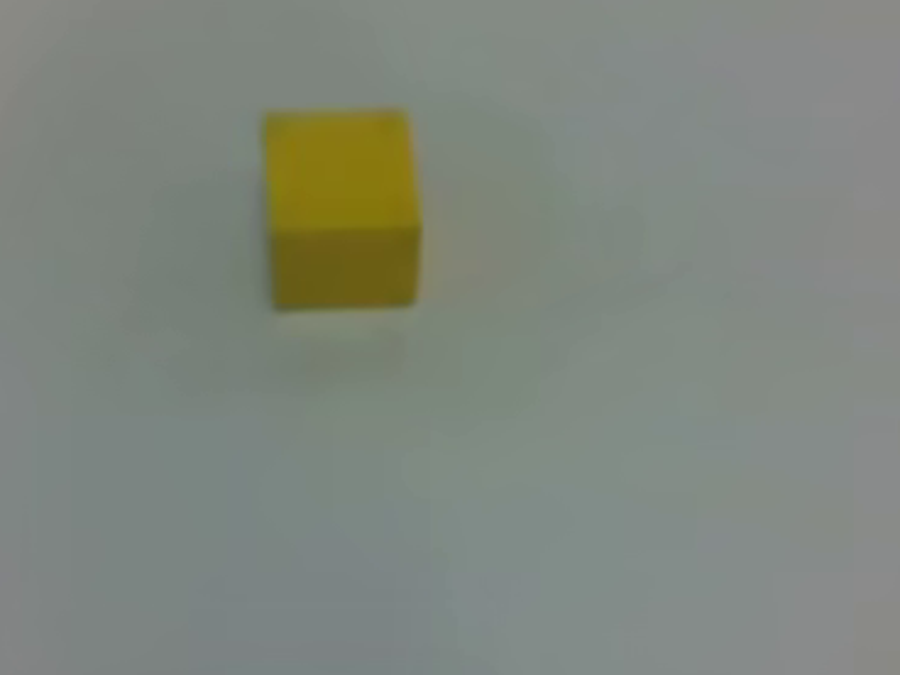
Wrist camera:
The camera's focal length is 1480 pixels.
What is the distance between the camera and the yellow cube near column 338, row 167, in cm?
37.5 centimeters

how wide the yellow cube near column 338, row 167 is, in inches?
1.5 inches

